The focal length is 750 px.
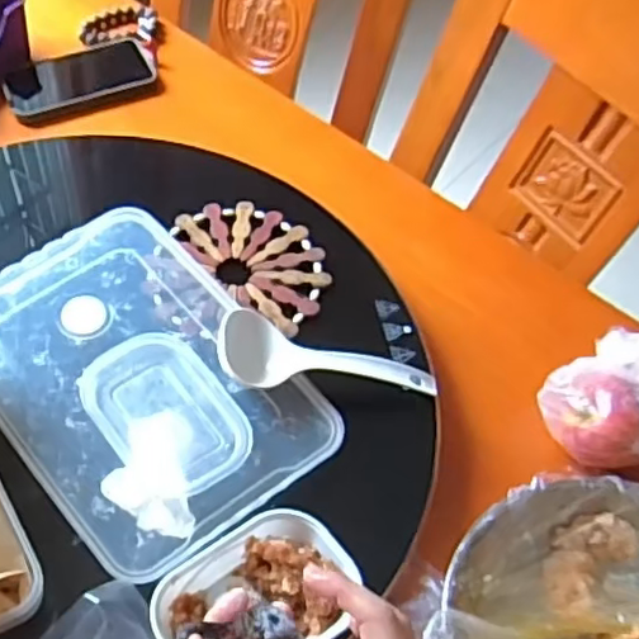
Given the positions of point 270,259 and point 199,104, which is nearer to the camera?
point 270,259

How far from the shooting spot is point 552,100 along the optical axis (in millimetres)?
873

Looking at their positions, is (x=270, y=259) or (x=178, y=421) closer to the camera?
(x=178, y=421)

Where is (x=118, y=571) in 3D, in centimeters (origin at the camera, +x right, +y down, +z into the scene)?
(-15.4, 19.3, 54.0)

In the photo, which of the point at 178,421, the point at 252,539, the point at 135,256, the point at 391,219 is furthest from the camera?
the point at 391,219

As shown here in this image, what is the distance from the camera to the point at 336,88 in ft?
4.211

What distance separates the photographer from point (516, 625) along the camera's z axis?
593 millimetres

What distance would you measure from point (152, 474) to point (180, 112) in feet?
1.678

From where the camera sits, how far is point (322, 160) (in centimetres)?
91.5

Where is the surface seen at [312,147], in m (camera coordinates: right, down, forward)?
(-0.018, -0.188, 0.929)

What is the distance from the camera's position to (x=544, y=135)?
887mm

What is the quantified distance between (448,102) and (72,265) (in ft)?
1.564

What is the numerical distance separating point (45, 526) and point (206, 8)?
104.9 centimetres

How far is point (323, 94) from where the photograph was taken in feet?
4.271

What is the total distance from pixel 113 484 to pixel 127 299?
7.45 inches

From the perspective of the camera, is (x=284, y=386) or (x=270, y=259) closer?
(x=284, y=386)

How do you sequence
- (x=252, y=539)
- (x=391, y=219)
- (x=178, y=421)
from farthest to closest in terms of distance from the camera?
(x=391, y=219)
(x=178, y=421)
(x=252, y=539)

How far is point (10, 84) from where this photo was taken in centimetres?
94.3

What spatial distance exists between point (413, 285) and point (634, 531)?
317 mm

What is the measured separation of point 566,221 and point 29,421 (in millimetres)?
594

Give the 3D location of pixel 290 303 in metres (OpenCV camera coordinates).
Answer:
(-0.032, -0.011, 0.732)

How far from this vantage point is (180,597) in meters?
0.536

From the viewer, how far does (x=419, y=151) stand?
0.998m
